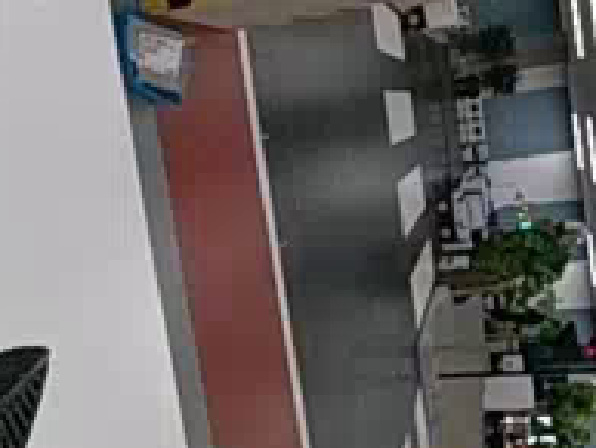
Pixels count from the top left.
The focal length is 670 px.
Prompt: Report the depth value at the spot at pixel x=165, y=38. No need to be exact.
Response: Around 2.0 metres.

Prompt: How far is the spot at pixel x=165, y=38 away from the spot at pixel x=186, y=186? No need to be exact.
Response: Around 0.6 metres.

Prompt: Estimate depth: the spot at pixel x=291, y=397. No need to be exact.
Response: Around 3.2 metres.

Prompt: From the spot at pixel x=421, y=415, how far is the spot at pixel x=50, y=174? No need to be exact.
Response: Around 6.4 metres.

Prompt: What's the depth of the spot at pixel x=226, y=332 in this frame? No need to be exact.
Response: Around 2.7 metres.

Prompt: Tell me: the spot at pixel x=418, y=372 or the spot at pixel x=186, y=186, which is nearer the camera?
Response: The spot at pixel x=186, y=186.

